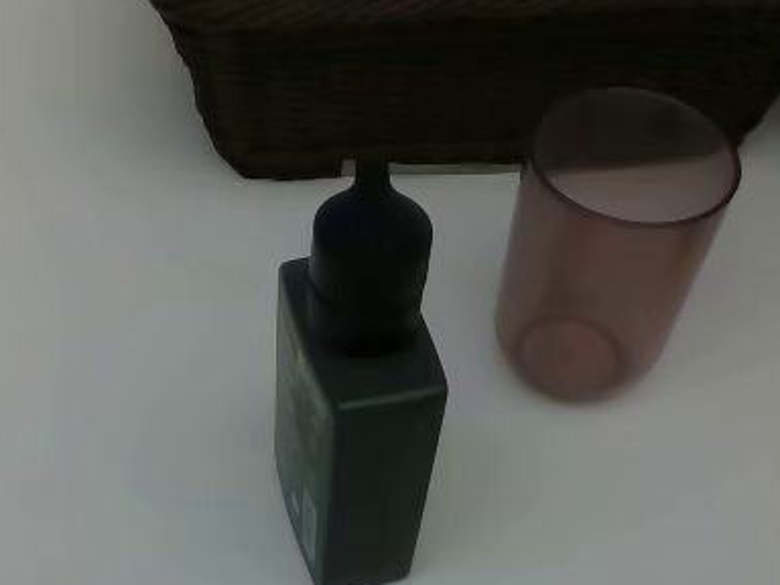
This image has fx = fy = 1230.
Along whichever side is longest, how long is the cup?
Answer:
11.2 cm
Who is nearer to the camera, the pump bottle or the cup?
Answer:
the pump bottle
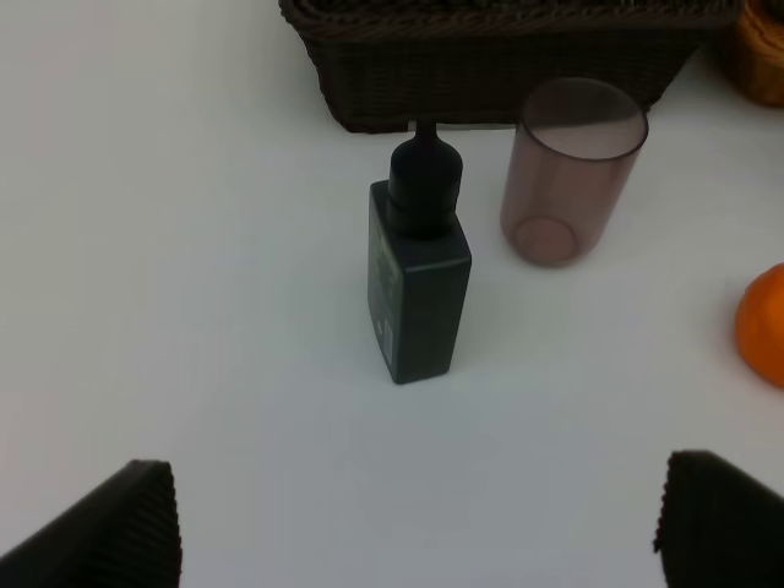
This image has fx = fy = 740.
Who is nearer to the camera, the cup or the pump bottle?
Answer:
the pump bottle
